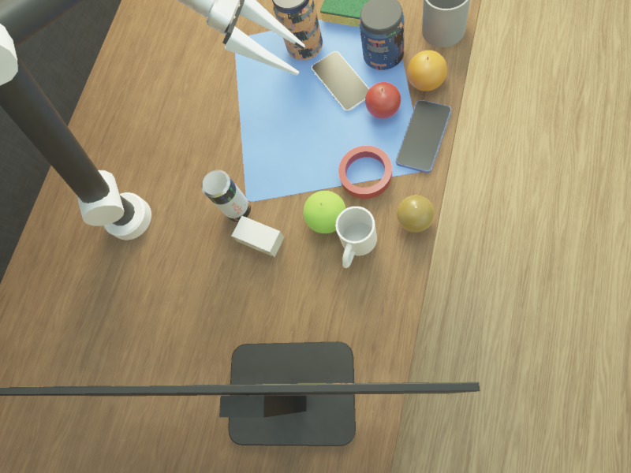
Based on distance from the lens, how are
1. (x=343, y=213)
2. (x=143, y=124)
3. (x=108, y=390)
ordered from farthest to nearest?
(x=143, y=124)
(x=343, y=213)
(x=108, y=390)

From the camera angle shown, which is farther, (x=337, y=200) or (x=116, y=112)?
(x=116, y=112)

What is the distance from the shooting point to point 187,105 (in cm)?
108.5

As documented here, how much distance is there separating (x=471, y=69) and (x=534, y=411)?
1351 millimetres

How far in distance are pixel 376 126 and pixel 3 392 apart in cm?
75.8

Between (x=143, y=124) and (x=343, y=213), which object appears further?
(x=143, y=124)

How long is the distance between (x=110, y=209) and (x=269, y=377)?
0.416 meters

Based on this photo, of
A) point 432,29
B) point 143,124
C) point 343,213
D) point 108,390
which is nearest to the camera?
point 108,390

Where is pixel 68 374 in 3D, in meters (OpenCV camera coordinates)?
(-0.472, 0.264, 0.938)

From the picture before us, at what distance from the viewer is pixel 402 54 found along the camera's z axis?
1.009 meters

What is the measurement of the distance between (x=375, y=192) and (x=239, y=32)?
371mm

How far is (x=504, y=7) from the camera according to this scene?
6.975ft

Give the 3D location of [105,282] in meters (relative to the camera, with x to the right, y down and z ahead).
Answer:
(-0.421, 0.092, 0.985)

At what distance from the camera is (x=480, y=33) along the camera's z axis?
6.911 feet

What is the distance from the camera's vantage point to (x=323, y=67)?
1.043m

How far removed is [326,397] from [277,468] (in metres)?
0.142

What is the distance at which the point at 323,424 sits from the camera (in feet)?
2.700

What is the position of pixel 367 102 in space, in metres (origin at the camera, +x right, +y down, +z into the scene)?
(0.100, -0.260, 0.955)

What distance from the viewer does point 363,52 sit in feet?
3.319

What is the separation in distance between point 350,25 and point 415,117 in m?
0.275

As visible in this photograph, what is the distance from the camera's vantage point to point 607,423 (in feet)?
5.193

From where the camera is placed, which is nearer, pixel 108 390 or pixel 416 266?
pixel 108 390

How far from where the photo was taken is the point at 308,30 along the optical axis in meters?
0.984
